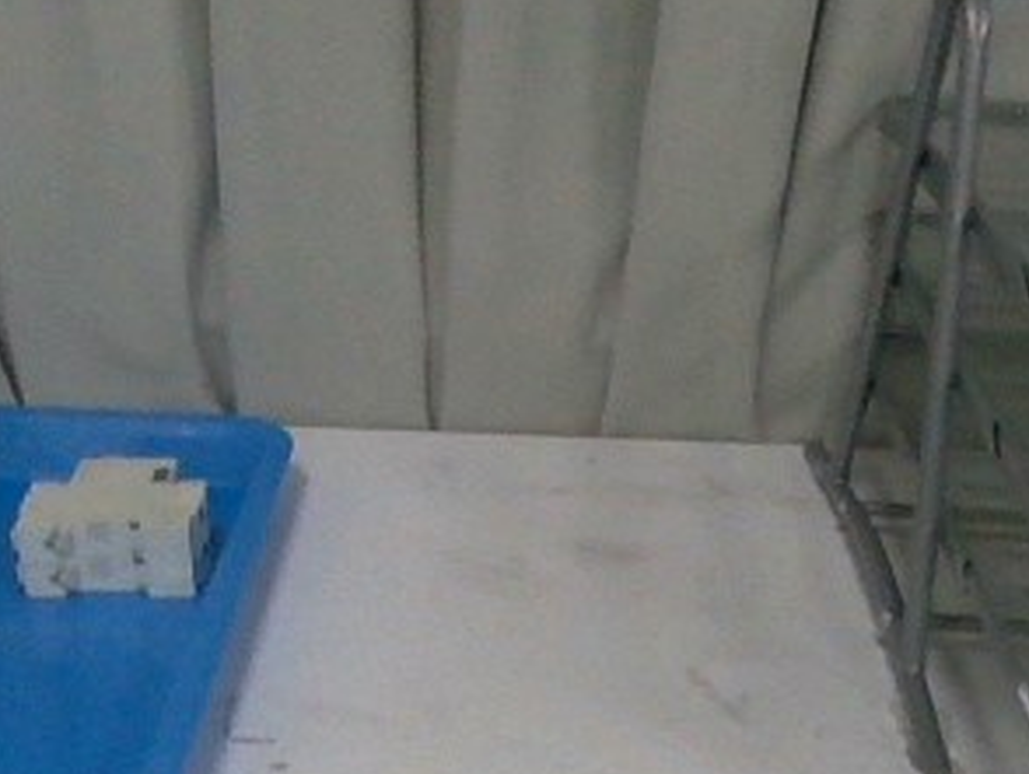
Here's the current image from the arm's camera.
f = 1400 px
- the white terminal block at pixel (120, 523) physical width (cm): 8
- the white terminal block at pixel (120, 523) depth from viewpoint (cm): 59
